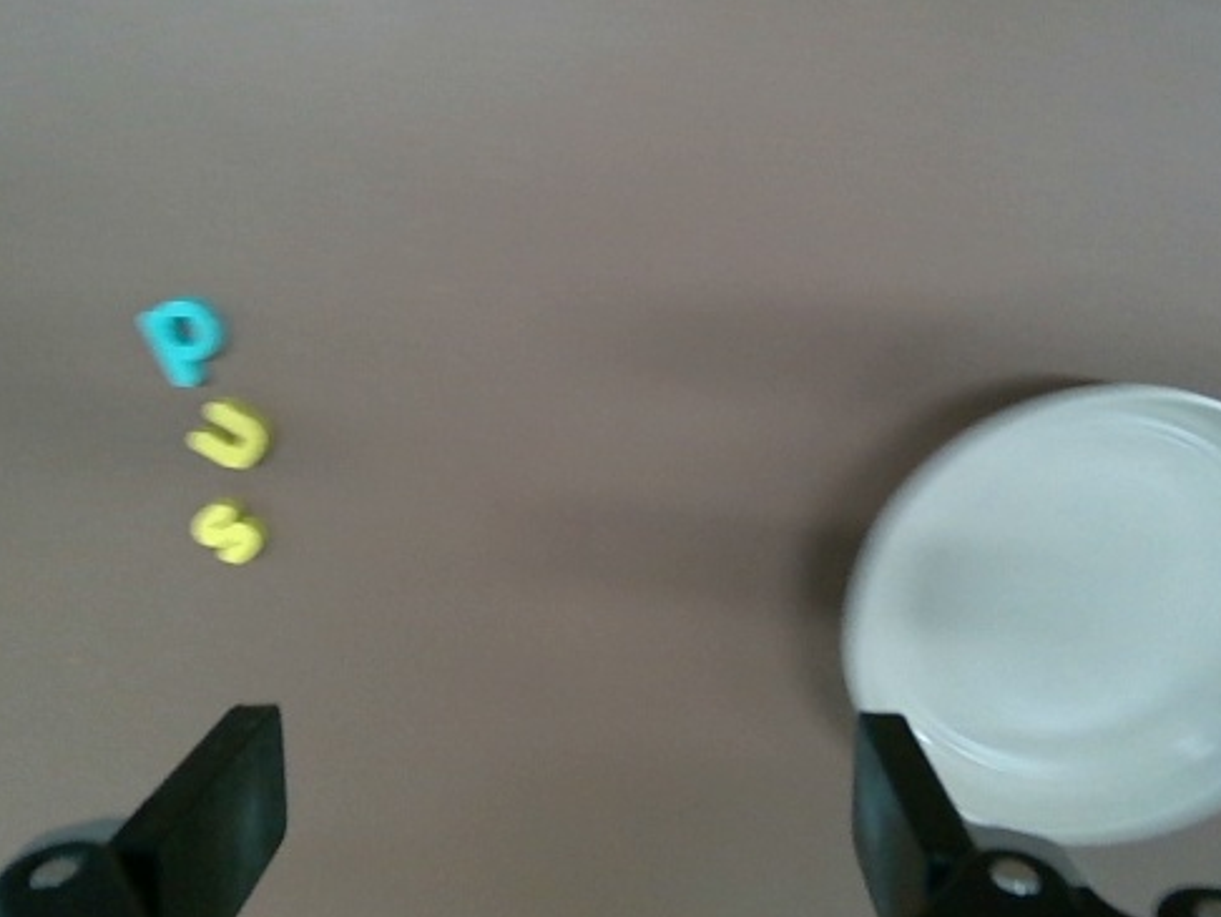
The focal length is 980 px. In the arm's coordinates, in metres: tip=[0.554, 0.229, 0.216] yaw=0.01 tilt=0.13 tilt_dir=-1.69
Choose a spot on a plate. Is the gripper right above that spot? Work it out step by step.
Plate: pixel (1106, 601)
Where the gripper would land: (617, 397)
Offset right in the picture ~ 0.198 m
Offset up in the picture ~ -0.088 m
Picture right, in the arm's axes = (cos(yaw), sin(yaw)) = (cos(0.01), sin(0.01)) = (1.000, 0.010)
Picture up, in the arm's axes = (-sin(yaw), cos(yaw)) = (-0.010, 1.000)
Move = offset right * picture right + offset up * picture up = 0.198 * (1.000, 0.010) + (-0.088) * (-0.010, 1.000) = (0.199, -0.086) m
New position = tip + move = (0.554, 0.229) + (0.199, -0.086) = (0.753, 0.143) m
Length of the move = sqrt(0.199**2 + (-0.086)**2) = 0.217 m
Lined up (within 0.02 m)? 0.217 >= 0.02, so no
